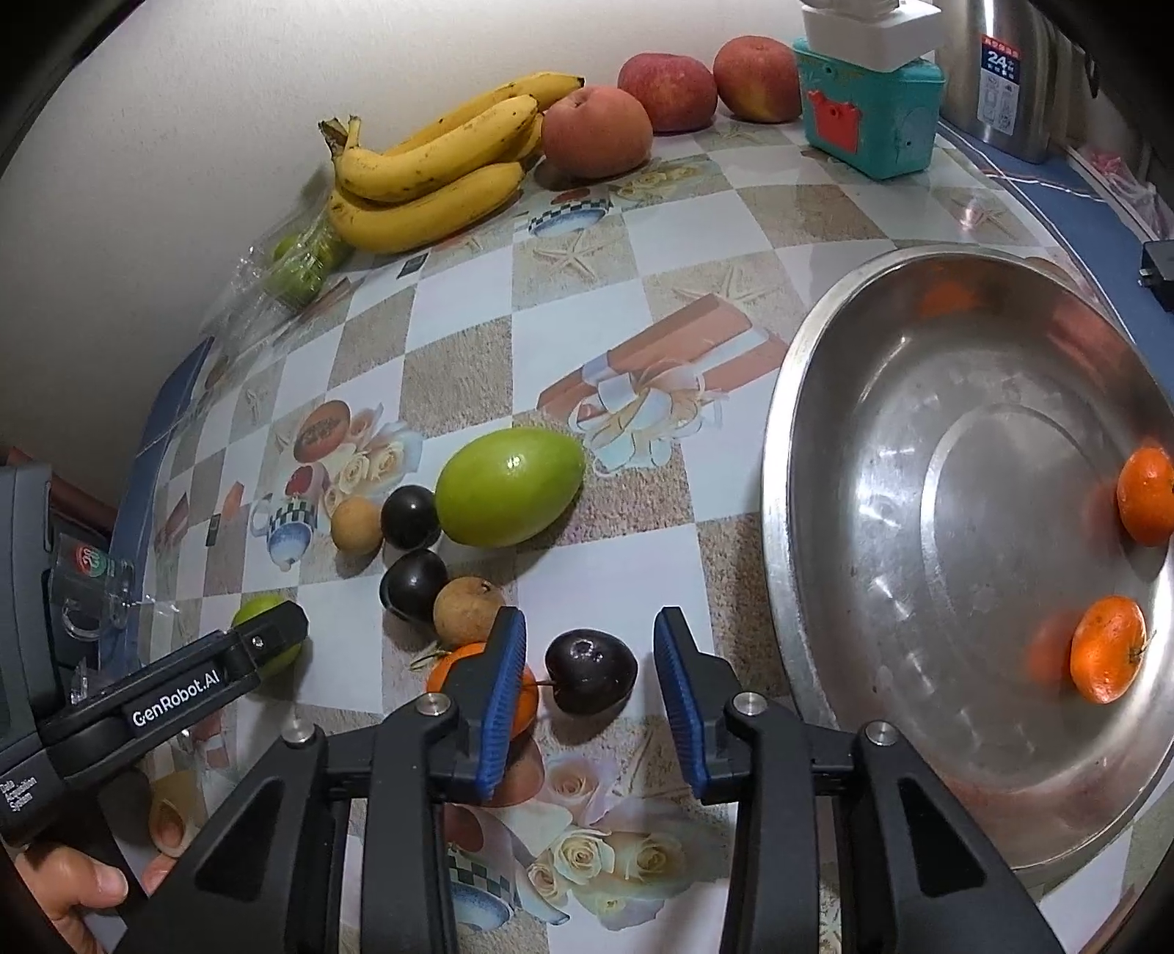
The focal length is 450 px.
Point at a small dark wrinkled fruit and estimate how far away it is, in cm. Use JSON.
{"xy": [593, 667], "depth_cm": 12.4}
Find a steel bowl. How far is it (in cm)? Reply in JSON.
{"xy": [955, 422], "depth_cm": 12.7}
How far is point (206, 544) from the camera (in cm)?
25.1
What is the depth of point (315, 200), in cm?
32.3
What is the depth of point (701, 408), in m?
0.163
